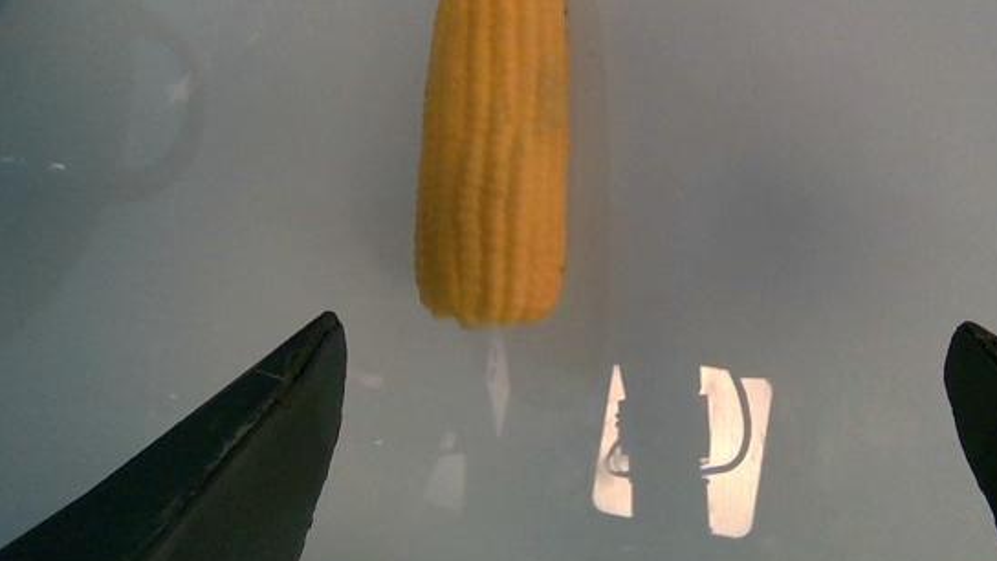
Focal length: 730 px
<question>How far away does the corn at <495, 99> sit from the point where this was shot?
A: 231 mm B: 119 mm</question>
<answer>A</answer>
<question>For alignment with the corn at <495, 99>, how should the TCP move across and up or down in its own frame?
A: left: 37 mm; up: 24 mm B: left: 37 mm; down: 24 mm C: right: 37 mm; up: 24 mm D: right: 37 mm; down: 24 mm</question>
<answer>B</answer>
